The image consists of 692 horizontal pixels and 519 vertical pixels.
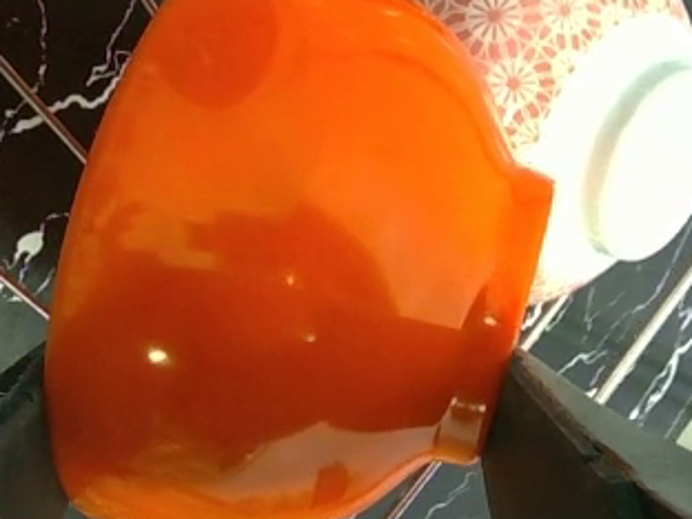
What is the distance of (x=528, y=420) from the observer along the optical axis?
11.1cm

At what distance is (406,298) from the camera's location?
119 mm

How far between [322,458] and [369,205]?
0.036 m

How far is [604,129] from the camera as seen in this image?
7.92 inches

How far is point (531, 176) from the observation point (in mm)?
134

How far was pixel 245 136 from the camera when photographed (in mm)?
112

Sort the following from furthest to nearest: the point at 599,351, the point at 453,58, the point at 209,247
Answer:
1. the point at 599,351
2. the point at 453,58
3. the point at 209,247

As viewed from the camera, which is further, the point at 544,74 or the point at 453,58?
the point at 544,74

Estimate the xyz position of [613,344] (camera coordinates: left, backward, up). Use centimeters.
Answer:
(-12.9, -43.0, -4.1)

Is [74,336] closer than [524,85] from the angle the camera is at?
Yes

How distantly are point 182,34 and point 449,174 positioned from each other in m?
0.041

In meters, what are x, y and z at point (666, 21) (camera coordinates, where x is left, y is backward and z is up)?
(-0.077, -0.213, 0.058)

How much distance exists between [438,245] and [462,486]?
0.283 metres

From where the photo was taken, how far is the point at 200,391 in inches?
4.47

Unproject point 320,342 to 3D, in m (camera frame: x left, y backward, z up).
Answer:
(0.004, -0.115, -0.011)

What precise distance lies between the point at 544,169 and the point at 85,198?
0.399 ft

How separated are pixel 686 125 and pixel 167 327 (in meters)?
0.150

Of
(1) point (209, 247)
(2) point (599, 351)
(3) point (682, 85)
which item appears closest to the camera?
(1) point (209, 247)

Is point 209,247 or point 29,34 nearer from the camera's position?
point 209,247

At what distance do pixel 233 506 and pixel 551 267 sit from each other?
0.121m

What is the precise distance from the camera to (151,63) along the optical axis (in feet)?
0.369

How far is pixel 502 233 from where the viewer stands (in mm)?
127

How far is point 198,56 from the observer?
11.3 centimetres
